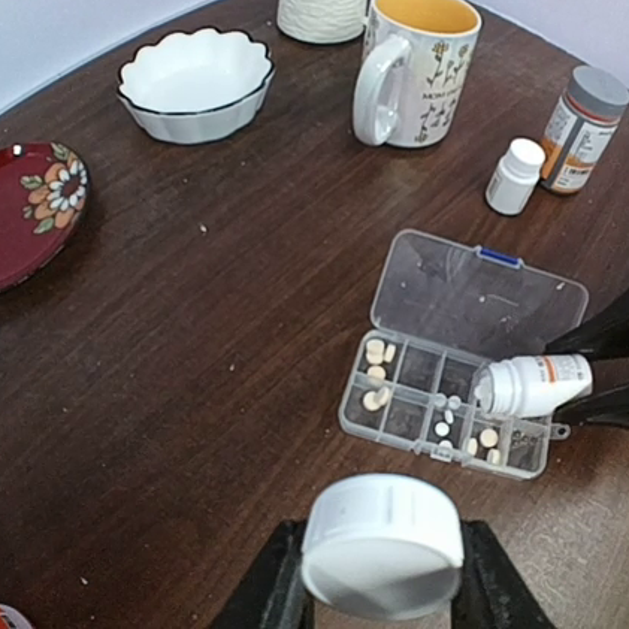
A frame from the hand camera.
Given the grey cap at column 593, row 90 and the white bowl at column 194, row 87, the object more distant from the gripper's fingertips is the white bowl.
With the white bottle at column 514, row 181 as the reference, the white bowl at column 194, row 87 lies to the left in the picture.
